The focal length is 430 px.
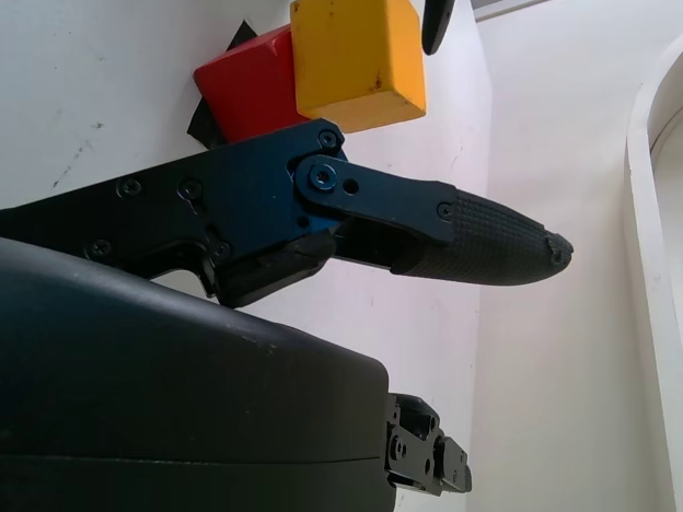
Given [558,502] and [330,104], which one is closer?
[330,104]

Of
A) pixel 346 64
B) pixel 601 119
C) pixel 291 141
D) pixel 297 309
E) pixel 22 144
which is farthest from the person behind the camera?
pixel 601 119

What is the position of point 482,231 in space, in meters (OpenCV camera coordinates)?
(0.033, -0.006, 0.100)

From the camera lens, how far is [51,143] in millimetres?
149

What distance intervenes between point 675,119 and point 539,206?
30.1 centimetres

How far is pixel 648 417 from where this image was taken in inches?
21.31

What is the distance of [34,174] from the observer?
0.143 meters

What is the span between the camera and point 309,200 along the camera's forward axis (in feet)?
0.293

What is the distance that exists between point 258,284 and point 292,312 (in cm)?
17.5

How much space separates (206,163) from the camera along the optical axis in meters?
0.086

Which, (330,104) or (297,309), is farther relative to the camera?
(297,309)

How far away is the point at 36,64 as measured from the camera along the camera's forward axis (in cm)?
14.6

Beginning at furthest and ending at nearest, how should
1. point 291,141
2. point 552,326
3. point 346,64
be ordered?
point 552,326
point 346,64
point 291,141

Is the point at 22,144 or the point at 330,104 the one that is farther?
the point at 330,104

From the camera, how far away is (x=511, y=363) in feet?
2.204

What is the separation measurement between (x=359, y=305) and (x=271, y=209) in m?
0.250

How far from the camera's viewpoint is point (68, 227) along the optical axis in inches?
2.99

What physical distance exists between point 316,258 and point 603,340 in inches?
26.90

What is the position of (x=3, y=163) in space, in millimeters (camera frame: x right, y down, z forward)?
(-105, -29, 136)

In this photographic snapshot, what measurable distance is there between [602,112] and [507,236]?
0.921 meters

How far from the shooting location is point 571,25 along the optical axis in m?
0.990

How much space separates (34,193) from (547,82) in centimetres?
103.5

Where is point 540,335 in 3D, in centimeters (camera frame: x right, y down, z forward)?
(31.8, 12.7, 67.7)
